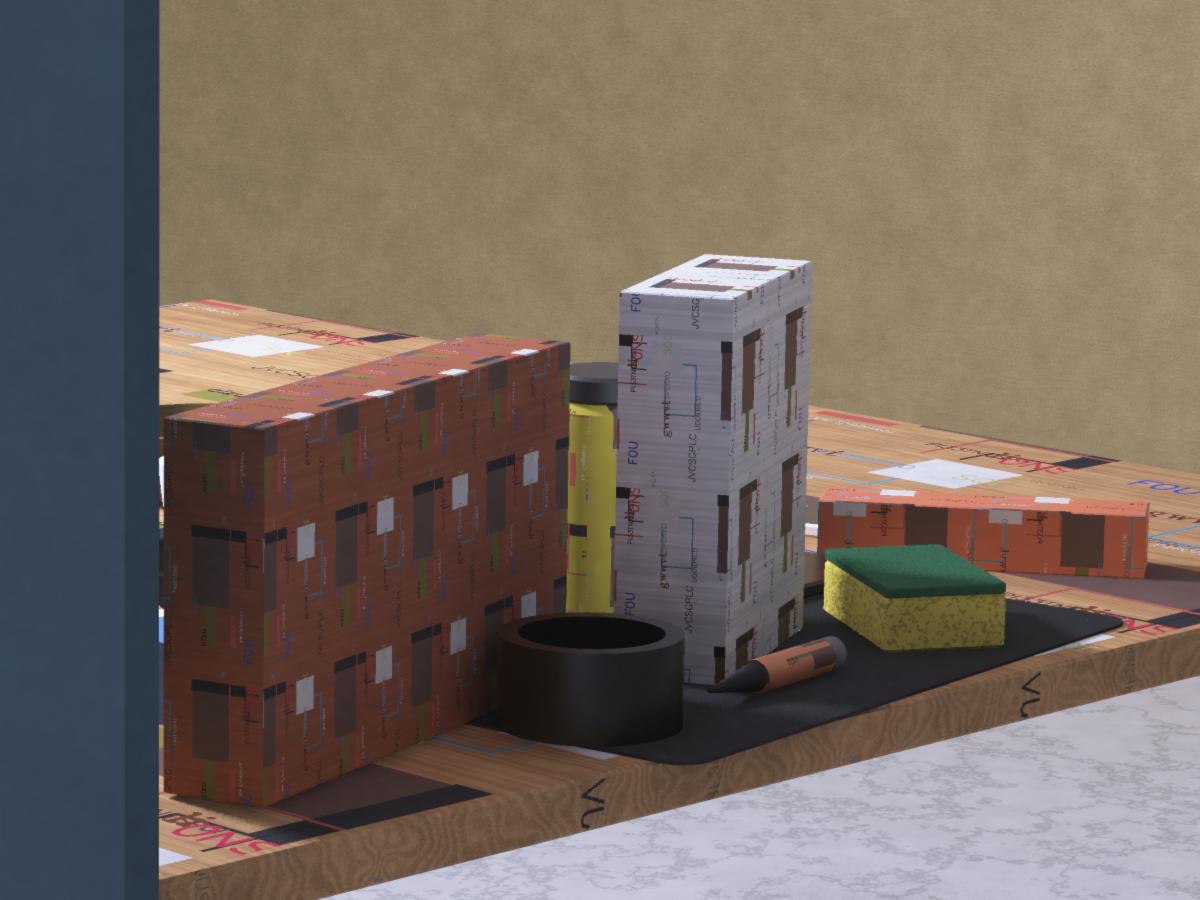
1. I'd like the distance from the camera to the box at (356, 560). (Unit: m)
2.26 metres
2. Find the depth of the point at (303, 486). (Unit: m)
2.21 metres
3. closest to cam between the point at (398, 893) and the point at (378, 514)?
The point at (378, 514)
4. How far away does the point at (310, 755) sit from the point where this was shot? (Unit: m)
2.24 metres
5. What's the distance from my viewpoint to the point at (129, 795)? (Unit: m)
2.05 metres
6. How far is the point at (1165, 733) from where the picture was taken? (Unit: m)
5.39 metres
